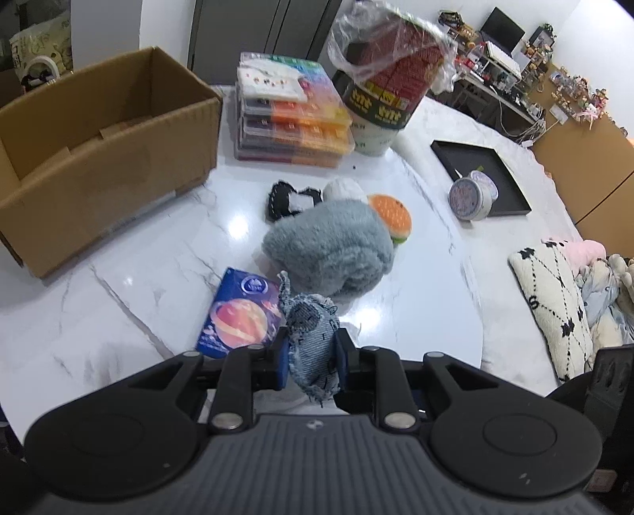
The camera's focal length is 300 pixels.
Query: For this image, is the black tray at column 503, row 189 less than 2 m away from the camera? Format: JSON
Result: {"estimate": true}
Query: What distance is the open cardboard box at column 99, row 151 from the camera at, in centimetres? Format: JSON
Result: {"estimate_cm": 14.6}
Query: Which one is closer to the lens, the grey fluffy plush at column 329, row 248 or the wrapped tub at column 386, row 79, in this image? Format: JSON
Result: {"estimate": "grey fluffy plush"}
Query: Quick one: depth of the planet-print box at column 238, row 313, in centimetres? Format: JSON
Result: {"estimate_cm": 20.1}
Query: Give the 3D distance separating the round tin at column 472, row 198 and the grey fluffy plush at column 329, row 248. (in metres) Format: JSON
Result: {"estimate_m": 0.775}
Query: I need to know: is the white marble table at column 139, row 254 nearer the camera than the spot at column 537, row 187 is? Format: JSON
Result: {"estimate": true}
